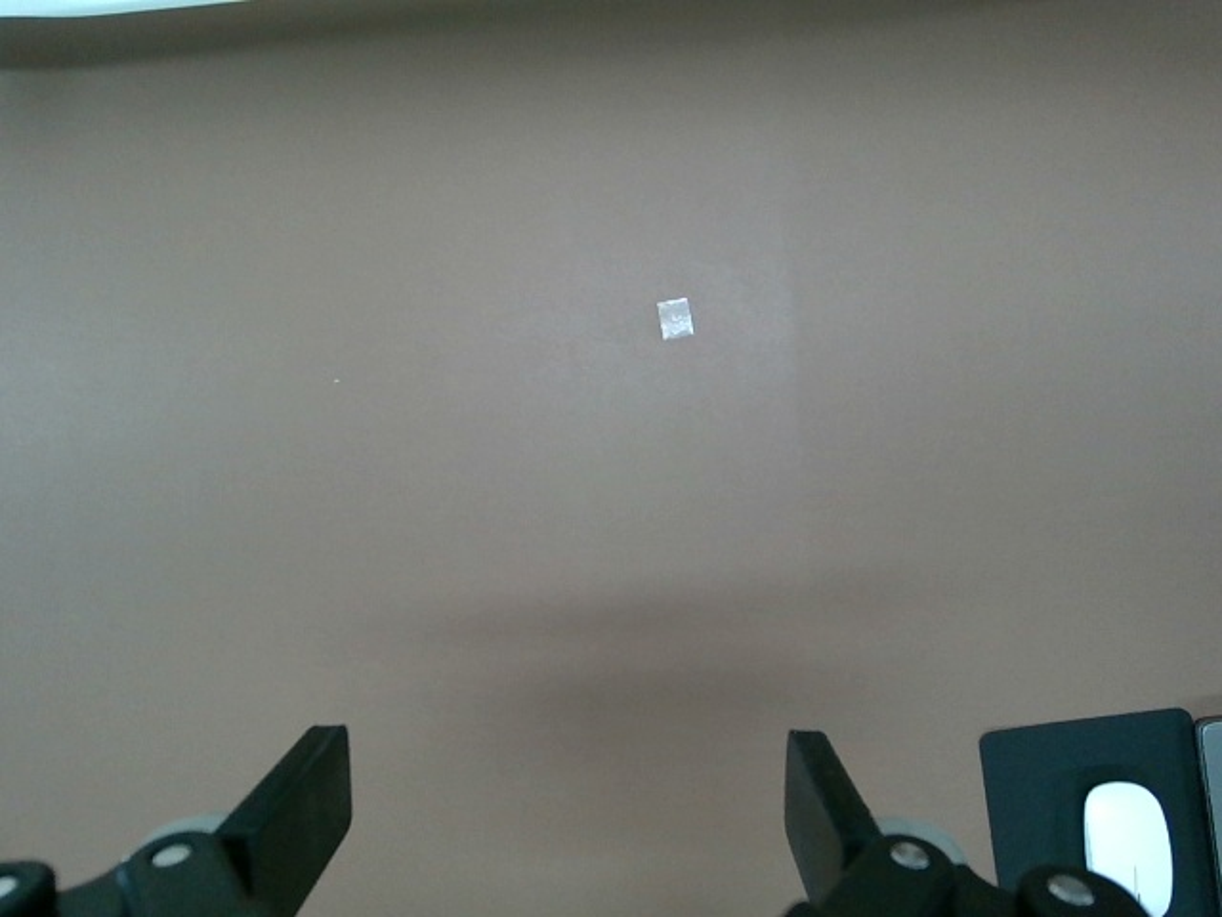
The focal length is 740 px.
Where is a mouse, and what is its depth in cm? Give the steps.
Pixel: (1125, 853)
Opposite edges: (1084, 852), (1170, 847)
Apparent size = sqrt((1170 - 1084)**2 + (852 - 847)**2) = 86 px
True size ~ 6.3 cm
Depth = focal length * true size / apparent size = 740 * 6.3 / 86 = 54.2 cm
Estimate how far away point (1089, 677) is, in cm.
57.3
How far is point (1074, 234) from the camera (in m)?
0.559
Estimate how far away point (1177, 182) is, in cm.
55.2
